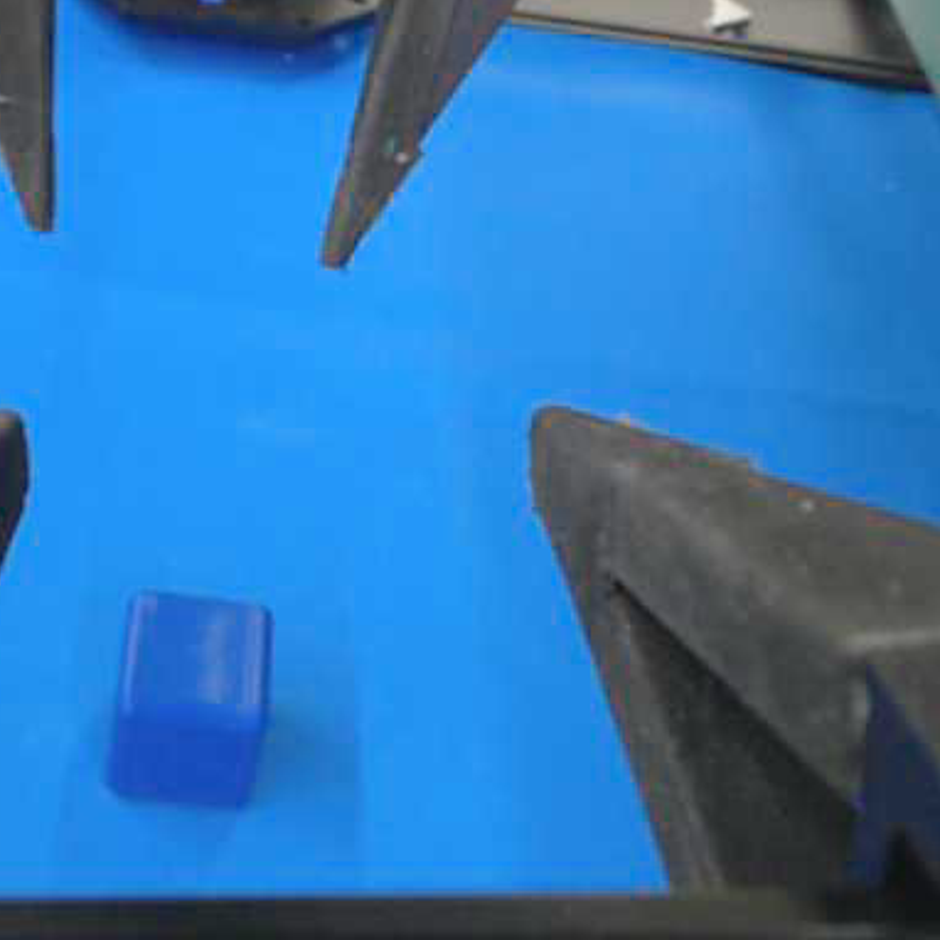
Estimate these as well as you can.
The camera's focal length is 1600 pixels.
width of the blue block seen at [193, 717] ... 3.7 centimetres
